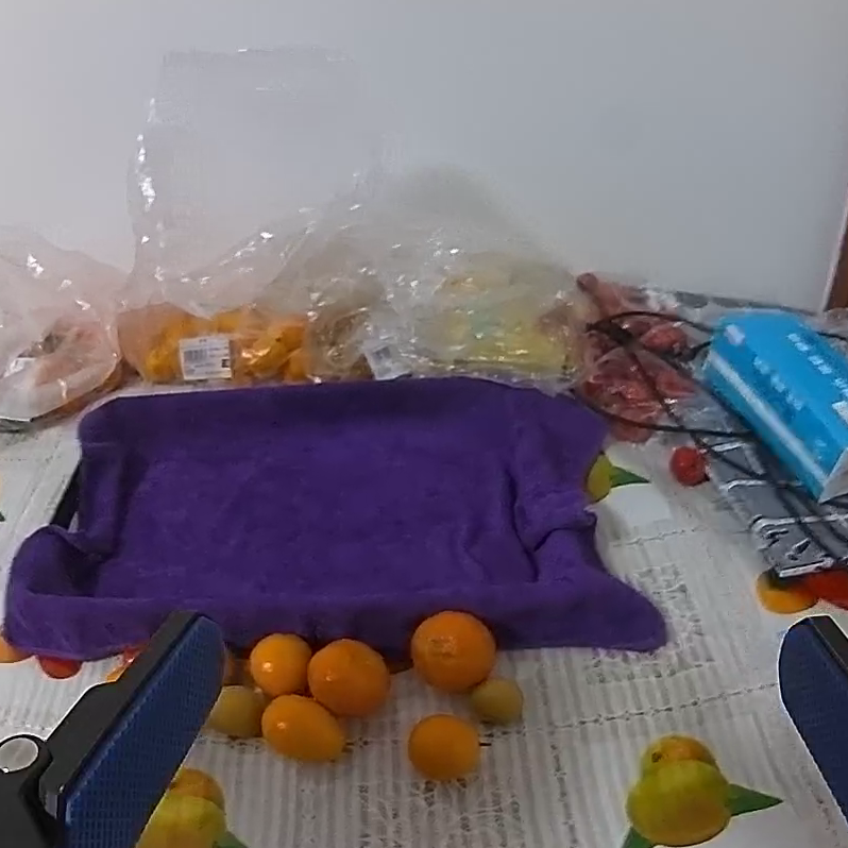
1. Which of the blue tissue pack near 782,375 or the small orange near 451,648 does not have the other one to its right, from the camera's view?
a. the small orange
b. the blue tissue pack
b.
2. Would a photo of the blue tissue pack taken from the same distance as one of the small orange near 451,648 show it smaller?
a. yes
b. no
b.
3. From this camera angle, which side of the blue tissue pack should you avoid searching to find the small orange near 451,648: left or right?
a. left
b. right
b.
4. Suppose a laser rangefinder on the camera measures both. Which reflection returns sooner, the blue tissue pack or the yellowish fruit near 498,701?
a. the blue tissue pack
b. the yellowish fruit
b.
